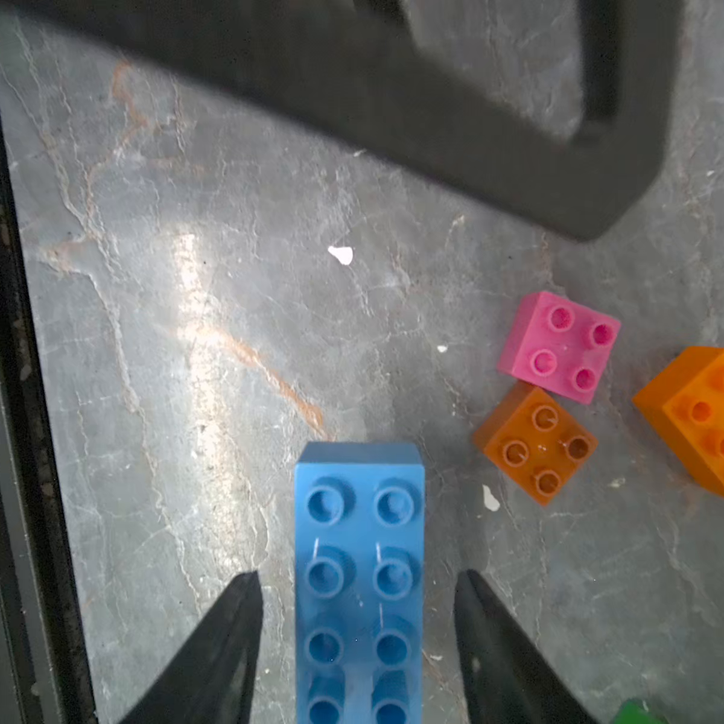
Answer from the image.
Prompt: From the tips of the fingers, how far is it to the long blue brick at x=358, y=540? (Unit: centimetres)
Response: 1.4

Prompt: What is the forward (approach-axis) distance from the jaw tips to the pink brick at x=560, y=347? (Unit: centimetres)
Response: 7.5

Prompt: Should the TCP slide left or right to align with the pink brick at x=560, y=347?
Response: right

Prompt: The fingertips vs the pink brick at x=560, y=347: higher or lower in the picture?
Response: lower

